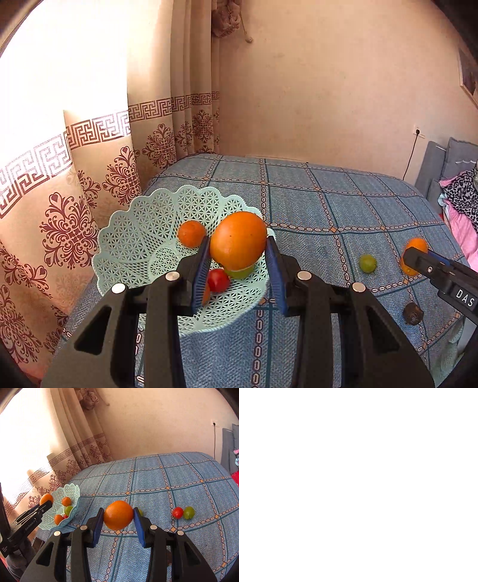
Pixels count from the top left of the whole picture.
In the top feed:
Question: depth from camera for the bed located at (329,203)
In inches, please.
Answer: 13.6 in

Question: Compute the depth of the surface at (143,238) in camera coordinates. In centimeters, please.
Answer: 23.5 cm

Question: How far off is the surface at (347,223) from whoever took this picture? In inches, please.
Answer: 11.6 in

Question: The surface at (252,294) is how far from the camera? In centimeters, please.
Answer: 15.7 cm

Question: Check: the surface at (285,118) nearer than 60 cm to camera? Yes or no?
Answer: no

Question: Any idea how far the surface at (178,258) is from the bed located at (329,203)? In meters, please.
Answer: 0.301 m

